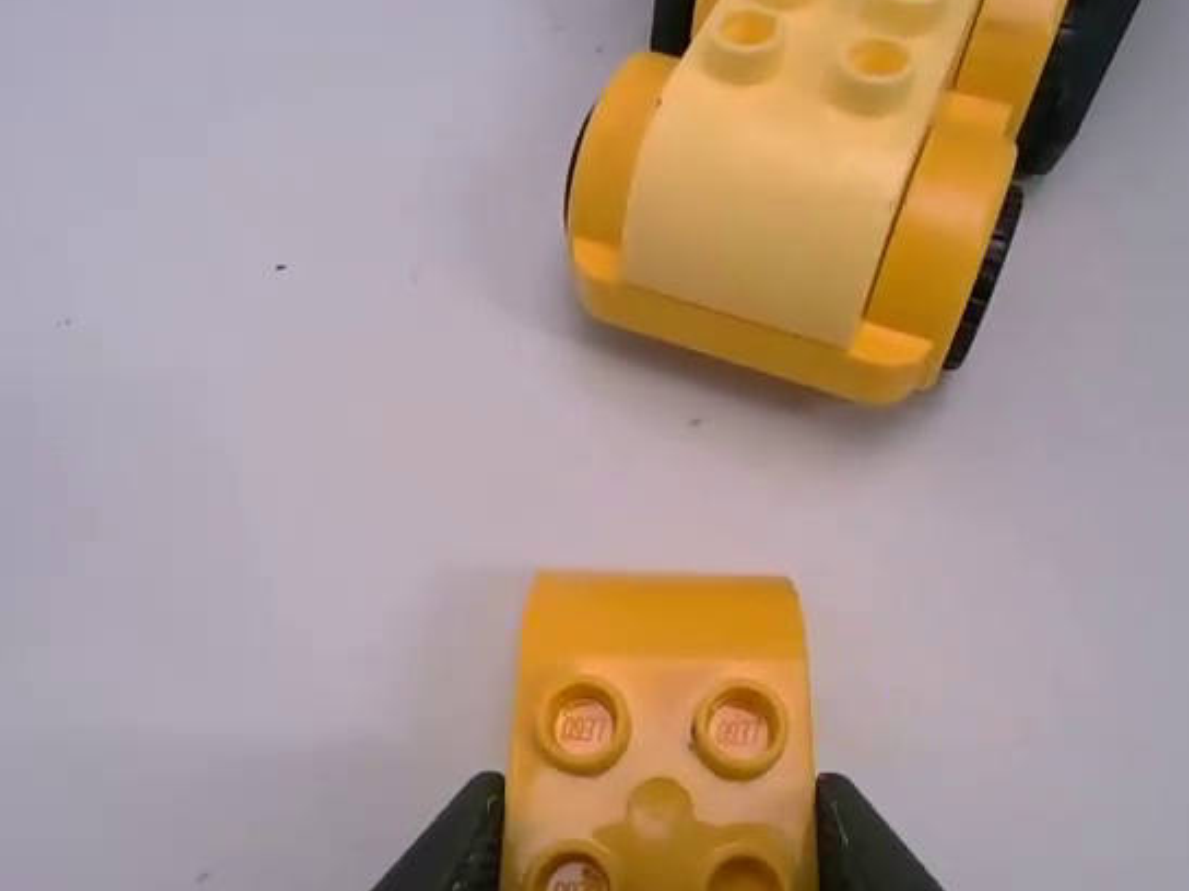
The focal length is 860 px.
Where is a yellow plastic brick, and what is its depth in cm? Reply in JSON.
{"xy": [790, 125], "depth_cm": 10.2}
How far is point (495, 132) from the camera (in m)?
0.16
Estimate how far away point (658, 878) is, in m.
0.09
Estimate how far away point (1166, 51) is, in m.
0.17
